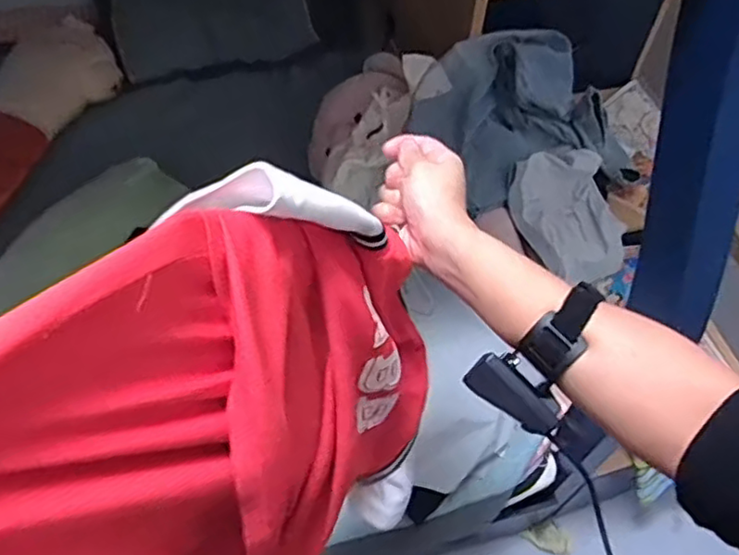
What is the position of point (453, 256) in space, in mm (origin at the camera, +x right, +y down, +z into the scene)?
(60, -15, 459)

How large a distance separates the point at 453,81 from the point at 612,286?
503 mm

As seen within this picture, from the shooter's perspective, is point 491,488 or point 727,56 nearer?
point 727,56

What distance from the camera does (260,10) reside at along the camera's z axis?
159.0cm

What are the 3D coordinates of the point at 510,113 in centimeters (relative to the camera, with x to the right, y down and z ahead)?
(26.7, -30.5, 121.9)

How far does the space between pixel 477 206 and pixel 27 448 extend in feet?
3.17

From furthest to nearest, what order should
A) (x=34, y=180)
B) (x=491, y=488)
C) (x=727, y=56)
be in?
1. (x=34, y=180)
2. (x=491, y=488)
3. (x=727, y=56)

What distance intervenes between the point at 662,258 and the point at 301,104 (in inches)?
42.97

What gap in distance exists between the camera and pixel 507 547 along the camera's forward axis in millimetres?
1327

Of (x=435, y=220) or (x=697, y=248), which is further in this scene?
(x=697, y=248)

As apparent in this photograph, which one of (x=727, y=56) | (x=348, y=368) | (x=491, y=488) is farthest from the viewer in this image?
(x=491, y=488)

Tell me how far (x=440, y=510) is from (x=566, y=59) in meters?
0.84

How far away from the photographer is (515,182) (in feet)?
3.78

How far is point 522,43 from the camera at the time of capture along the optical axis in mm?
1177

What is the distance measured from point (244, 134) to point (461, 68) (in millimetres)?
599

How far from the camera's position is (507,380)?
0.45 metres

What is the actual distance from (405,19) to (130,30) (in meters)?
0.67

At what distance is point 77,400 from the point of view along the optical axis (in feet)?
1.03

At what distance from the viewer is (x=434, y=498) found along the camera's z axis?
1.03 m

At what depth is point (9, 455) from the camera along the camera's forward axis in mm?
287

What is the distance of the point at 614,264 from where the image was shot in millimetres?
1202

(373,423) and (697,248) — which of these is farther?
(697,248)

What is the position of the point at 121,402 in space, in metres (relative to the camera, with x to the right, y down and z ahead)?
(-0.126, 0.064, 0.332)
